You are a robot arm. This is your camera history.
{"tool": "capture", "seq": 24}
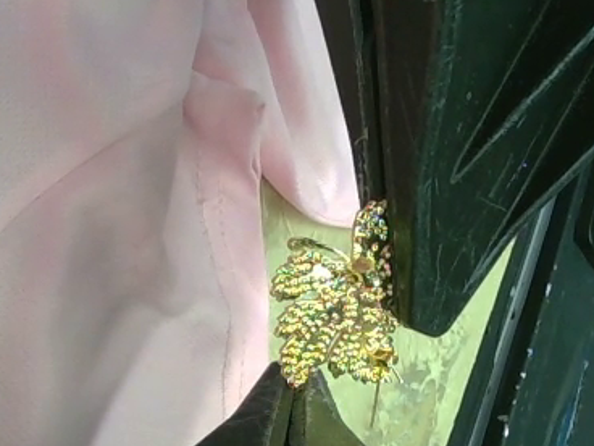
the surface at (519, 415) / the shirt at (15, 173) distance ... 0.28 metres
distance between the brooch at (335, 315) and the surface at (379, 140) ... 0.04 metres
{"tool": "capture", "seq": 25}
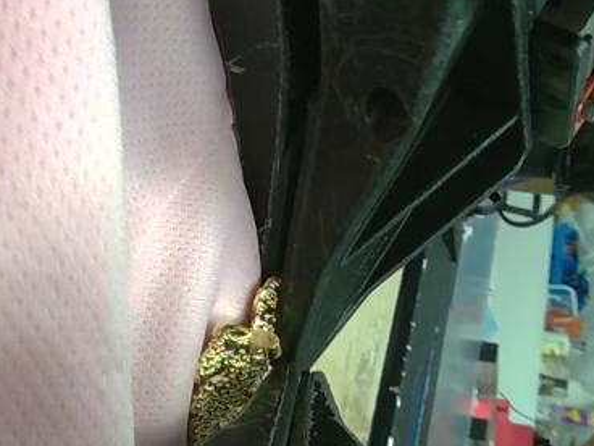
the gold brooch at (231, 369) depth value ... 0.13 metres
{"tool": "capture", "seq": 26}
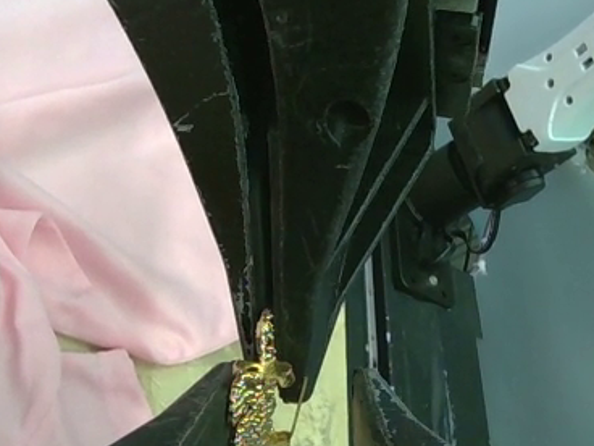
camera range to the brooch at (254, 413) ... 0.13 metres
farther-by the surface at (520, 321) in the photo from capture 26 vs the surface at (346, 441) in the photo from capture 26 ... 0.22 metres
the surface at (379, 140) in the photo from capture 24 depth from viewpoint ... 0.12 metres
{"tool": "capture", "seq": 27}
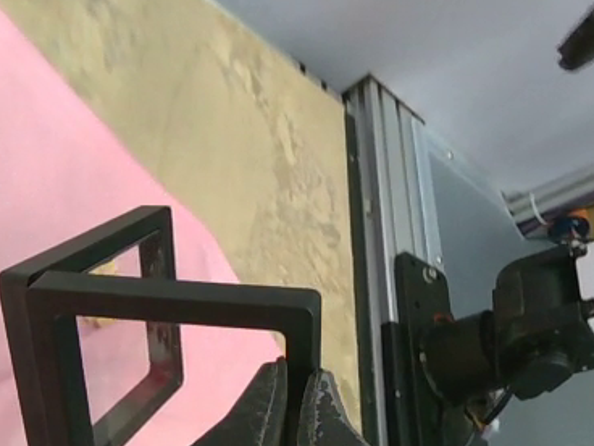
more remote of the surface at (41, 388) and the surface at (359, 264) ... The surface at (359, 264)
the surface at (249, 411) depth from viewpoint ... 0.11 metres
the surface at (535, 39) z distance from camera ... 0.59 metres
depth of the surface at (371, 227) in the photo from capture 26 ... 0.16 metres
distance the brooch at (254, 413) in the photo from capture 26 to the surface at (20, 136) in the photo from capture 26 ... 0.27 metres
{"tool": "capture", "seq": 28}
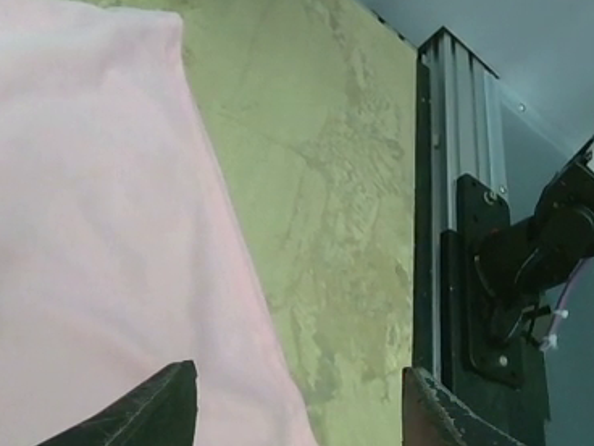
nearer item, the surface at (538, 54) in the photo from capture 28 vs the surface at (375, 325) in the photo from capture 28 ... The surface at (375, 325) in the photo from capture 28
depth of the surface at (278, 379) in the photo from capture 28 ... 0.37 metres
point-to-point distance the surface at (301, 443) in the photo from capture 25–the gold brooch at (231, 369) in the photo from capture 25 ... 0.04 metres
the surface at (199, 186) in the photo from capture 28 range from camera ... 0.40 metres
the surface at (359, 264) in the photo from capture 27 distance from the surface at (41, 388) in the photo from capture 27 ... 0.37 metres
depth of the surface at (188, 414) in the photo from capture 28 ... 0.14 metres
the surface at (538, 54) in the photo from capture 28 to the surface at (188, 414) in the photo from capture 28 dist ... 0.69 metres
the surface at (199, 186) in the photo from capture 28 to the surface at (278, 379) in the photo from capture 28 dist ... 0.13 metres
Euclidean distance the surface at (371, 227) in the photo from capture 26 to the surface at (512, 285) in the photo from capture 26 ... 0.53 metres
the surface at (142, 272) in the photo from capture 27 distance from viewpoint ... 0.21 metres
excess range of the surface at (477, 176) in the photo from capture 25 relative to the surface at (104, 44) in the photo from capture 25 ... 0.08 metres
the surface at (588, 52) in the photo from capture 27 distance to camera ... 0.12 metres
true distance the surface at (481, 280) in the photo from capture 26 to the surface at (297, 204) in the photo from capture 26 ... 0.52 metres
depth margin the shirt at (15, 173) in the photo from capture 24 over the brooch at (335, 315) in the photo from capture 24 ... 0.03 metres
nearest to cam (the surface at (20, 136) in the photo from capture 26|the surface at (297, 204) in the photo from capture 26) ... The surface at (297, 204) in the photo from capture 26
